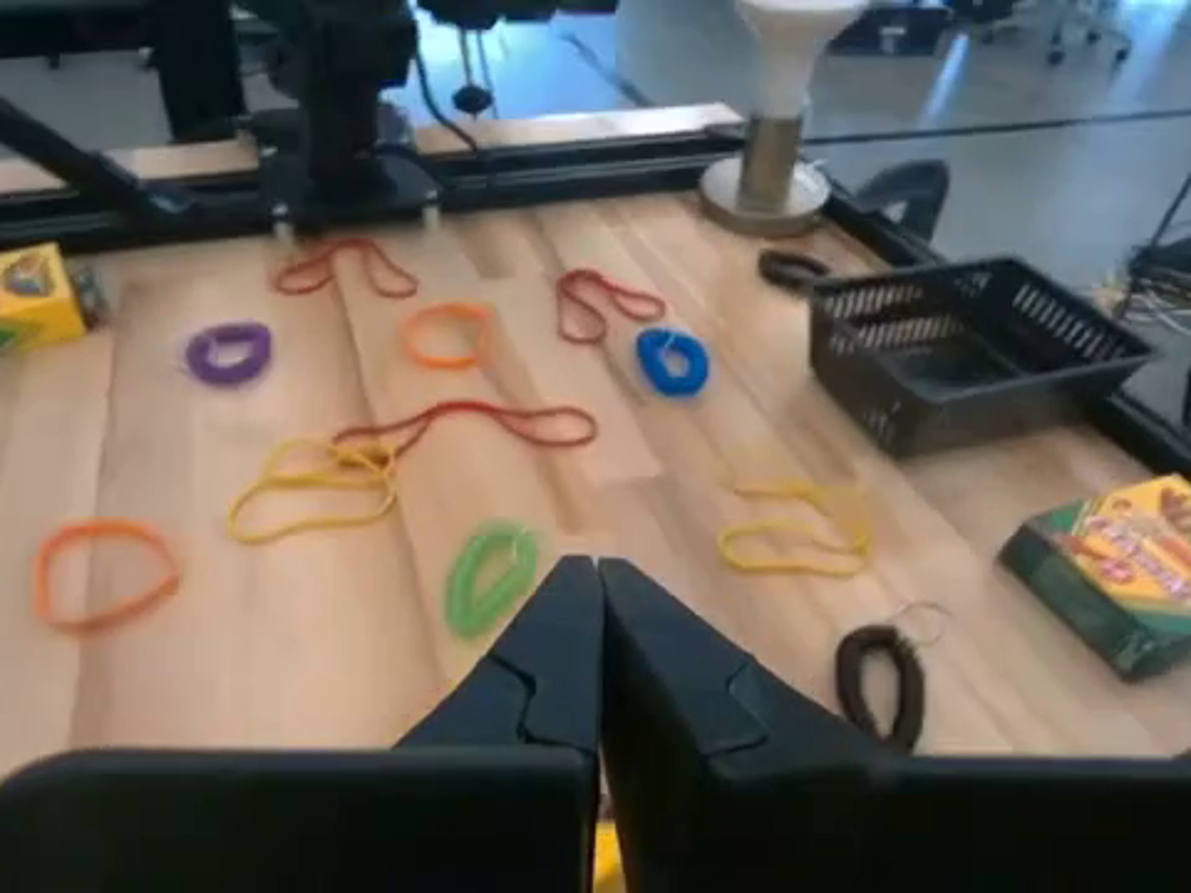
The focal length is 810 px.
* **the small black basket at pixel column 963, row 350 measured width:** 16.2 centimeters.
